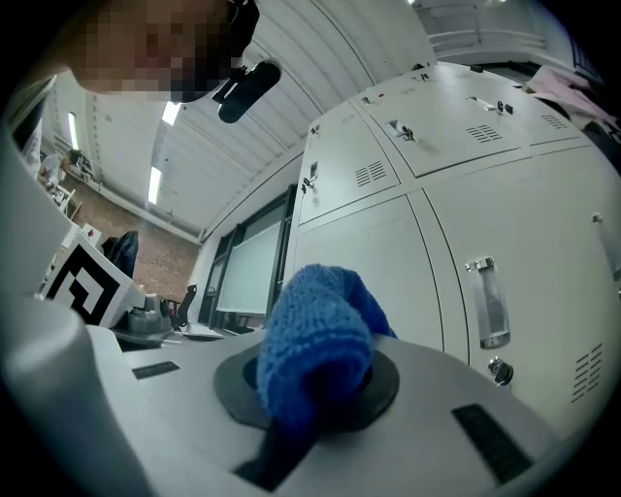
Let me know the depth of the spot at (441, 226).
0.17m.
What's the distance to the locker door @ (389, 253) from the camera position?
0.21m.
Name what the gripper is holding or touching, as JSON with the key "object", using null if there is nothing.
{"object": "blue knitted fabric item"}
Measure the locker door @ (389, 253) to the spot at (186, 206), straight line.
4.17m.
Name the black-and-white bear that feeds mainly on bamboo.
The giant panda
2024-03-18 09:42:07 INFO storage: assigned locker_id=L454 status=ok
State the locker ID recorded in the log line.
The locker ID recorded is L454.
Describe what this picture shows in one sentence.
A fisheye view from a gripper shows a blue knitted item in front of pale metal lockers, with a person with a blurred face leaning in at the top left of a room with a white ceiling.
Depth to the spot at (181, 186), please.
2.35m.
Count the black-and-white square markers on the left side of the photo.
One marker
